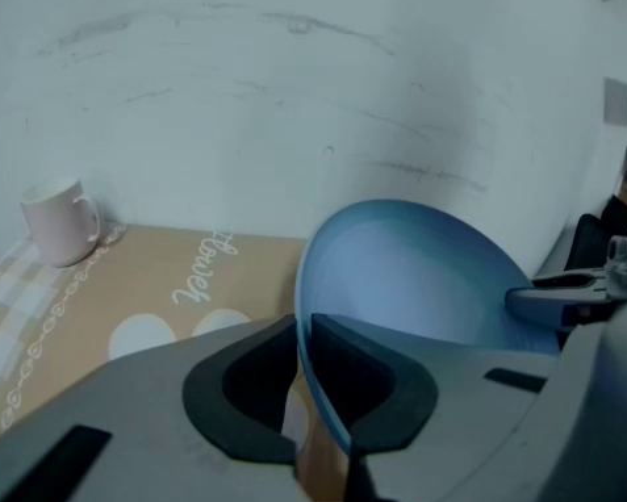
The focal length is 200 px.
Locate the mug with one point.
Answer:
(59, 222)

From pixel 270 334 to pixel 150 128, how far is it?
0.890ft

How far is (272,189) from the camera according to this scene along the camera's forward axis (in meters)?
0.253

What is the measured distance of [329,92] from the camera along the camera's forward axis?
0.623 ft

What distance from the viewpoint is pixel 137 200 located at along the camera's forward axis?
21.8 cm

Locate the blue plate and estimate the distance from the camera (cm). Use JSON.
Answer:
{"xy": [427, 283], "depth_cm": 17.6}

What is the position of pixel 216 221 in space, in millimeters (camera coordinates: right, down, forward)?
(-141, -40, 264)

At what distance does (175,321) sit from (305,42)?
32.3cm

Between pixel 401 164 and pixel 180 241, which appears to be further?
pixel 401 164

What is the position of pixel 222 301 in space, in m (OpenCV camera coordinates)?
(-0.091, 0.053, 0.190)

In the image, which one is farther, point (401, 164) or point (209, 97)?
point (401, 164)

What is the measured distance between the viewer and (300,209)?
0.279m

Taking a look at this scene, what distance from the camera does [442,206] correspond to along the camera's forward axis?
32.9 cm

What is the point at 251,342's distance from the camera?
0.080 meters

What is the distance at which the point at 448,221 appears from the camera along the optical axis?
0.645 ft

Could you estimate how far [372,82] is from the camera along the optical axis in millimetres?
188

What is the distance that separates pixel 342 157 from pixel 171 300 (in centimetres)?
26.3

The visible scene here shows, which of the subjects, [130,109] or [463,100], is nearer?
[130,109]

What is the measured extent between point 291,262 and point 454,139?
32.1cm
